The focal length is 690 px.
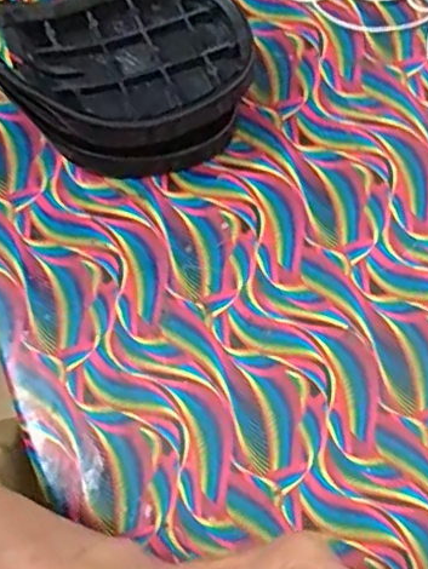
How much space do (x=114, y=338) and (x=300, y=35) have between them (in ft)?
0.735

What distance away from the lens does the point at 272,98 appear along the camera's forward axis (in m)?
0.421

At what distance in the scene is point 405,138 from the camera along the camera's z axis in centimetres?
40.7

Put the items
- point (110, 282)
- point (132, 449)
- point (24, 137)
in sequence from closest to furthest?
point (132, 449) → point (110, 282) → point (24, 137)

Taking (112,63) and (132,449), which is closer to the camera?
(132,449)

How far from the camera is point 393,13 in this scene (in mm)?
441

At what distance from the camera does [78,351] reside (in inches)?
14.57

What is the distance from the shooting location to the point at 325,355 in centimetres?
35.7

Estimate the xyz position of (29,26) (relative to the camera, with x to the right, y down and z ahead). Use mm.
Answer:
(-95, -134, 380)

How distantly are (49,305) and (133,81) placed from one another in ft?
0.426

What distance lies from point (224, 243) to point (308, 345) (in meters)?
0.076

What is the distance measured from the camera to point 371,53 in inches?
16.90

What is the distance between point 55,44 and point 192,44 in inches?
2.88

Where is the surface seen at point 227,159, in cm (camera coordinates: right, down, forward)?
(0.9, -7.2, 40.7)

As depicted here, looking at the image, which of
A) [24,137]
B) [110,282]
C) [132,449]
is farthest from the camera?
[24,137]

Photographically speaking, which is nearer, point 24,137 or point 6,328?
point 6,328

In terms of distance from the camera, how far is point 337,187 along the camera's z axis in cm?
39.7

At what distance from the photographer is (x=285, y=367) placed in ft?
1.173

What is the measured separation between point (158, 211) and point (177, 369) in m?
0.096

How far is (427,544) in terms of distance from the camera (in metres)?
0.317

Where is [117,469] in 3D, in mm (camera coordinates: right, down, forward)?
(-49, 94, 345)

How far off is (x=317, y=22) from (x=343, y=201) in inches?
5.09
